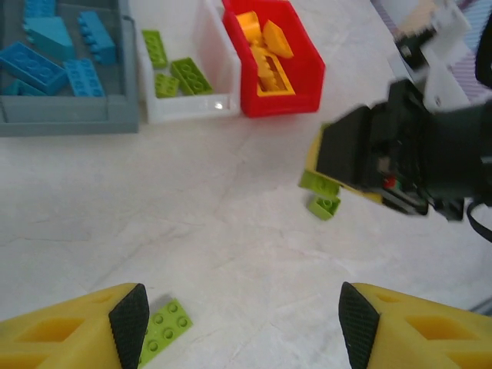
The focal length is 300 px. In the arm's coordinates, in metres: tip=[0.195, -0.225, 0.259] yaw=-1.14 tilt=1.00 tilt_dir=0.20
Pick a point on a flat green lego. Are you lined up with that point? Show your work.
Flat green lego: at (163, 330)
Going straight down, the gripper lands at: (160, 333)
Offset right in the image ~ 0.001 m
Offset up in the image ~ 0.003 m
Image right, in the arm's axes = (cos(yaw), sin(yaw)) = (cos(-1.14), sin(-1.14)) = (0.418, -0.909)
Image up, in the arm's axes = (-sin(yaw), cos(yaw)) = (0.909, 0.418)
Move = offset right * image right + offset up * image up = 0.001 * (0.418, -0.909) + 0.003 * (0.909, 0.418) = (0.003, 0.000) m
Target = tip + move = (0.195, -0.225) + (0.003, 0.000) = (0.198, -0.225) m
Distance to move = sqrt(0.003**2 + 0.000**2) = 0.003 m
Lined up (within 0.02 m)? 0.003 < 0.02, so yes
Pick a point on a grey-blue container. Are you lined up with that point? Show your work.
Grey-blue container: at (70, 117)
Going straight down, the gripper lands at: (160, 333)
Offset right in the image ~ -0.119 m
Offset up in the image ~ 0.196 m
Image right, in the arm's axes = (cos(yaw), sin(yaw)) = (cos(-1.14), sin(-1.14)) = (0.418, -0.909)
Image up, in the arm's axes = (-sin(yaw), cos(yaw)) = (0.909, 0.418)
Move = offset right * image right + offset up * image up = -0.119 * (0.418, -0.909) + 0.196 * (0.909, 0.418) = (0.128, 0.190) m
Target = tip + move = (0.195, -0.225) + (0.128, 0.190) = (0.323, -0.035) m
Distance to move = sqrt(0.128**2 + 0.190**2) = 0.229 m
Lined up (within 0.02 m)? 0.229 >= 0.02, so no
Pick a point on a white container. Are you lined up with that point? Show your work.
White container: at (193, 110)
Going straight down, the gripper lands at: (160, 333)
Offset right in the image ~ 0.007 m
Offset up in the image ~ 0.249 m
Image right, in the arm's axes = (cos(yaw), sin(yaw)) = (cos(-1.14), sin(-1.14)) = (0.418, -0.909)
Image up, in the arm's axes = (-sin(yaw), cos(yaw)) = (0.909, 0.418)
Move = offset right * image right + offset up * image up = 0.007 * (0.418, -0.909) + 0.249 * (0.909, 0.418) = (0.229, 0.098) m
Target = tip + move = (0.195, -0.225) + (0.229, 0.098) = (0.424, -0.127) m
Distance to move = sqrt(0.229**2 + 0.098**2) = 0.249 m
Lined up (within 0.02 m)? 0.249 >= 0.02, so no
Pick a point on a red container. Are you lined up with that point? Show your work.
Red container: at (286, 91)
Going straight down, the gripper lands at: (160, 333)
Offset right in the image ~ 0.138 m
Offset up in the image ~ 0.320 m
Image right, in the arm's axes = (cos(yaw), sin(yaw)) = (cos(-1.14), sin(-1.14)) = (0.418, -0.909)
Image up, in the arm's axes = (-sin(yaw), cos(yaw)) = (0.909, 0.418)
Move = offset right * image right + offset up * image up = 0.138 * (0.418, -0.909) + 0.320 * (0.909, 0.418) = (0.349, 0.008) m
Target = tip + move = (0.195, -0.225) + (0.349, 0.008) = (0.544, -0.217) m
Distance to move = sqrt(0.349**2 + 0.008**2) = 0.349 m
Lined up (within 0.02 m)? 0.349 >= 0.02, so no
